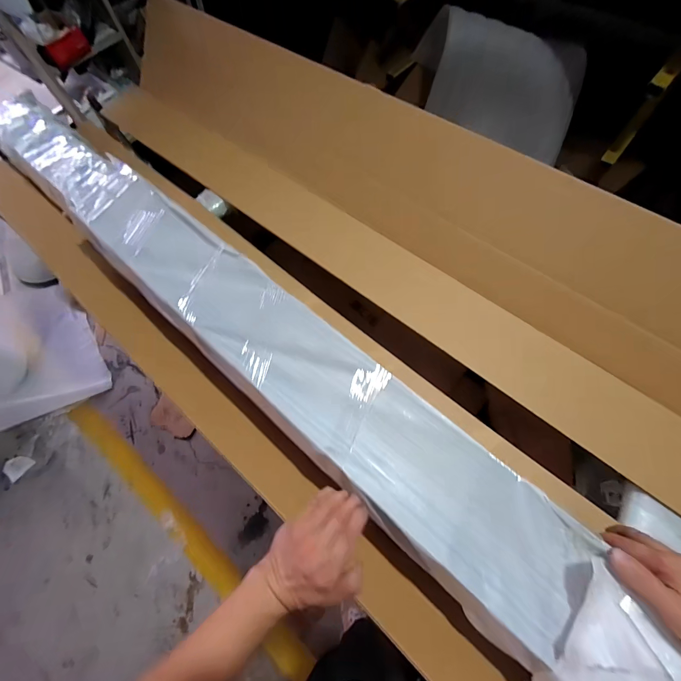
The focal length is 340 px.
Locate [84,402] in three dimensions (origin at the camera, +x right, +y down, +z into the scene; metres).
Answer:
(-1.219, 0.297, 1.616)

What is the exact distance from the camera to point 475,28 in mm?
1114

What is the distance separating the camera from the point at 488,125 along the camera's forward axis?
1263mm

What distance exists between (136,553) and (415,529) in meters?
1.47

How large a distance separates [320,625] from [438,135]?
1528 mm

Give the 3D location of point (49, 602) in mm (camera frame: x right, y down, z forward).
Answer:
(-1108, 999, 1293)

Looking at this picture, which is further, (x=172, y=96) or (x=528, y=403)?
(x=172, y=96)

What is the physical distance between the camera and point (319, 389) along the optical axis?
0.49m

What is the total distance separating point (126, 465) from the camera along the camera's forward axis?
1.51 meters

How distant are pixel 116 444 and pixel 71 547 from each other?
41.1 centimetres

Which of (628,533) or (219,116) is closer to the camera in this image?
(628,533)

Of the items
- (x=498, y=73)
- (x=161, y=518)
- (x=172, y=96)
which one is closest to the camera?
(x=172, y=96)

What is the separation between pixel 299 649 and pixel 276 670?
0.10 metres

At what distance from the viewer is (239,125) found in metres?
0.93

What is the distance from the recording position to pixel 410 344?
1329mm

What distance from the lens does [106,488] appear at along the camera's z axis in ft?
4.81

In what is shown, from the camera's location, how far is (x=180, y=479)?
56.75 inches

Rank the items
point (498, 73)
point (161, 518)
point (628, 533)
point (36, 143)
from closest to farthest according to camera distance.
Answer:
point (628, 533), point (36, 143), point (498, 73), point (161, 518)

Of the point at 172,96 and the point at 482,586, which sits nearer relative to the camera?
the point at 482,586

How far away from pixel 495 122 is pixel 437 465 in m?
1.34

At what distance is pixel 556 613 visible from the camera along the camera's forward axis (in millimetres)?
369

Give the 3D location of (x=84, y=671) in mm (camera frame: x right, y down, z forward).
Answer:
(-933, 1204, 1237)

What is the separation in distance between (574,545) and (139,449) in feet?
5.40
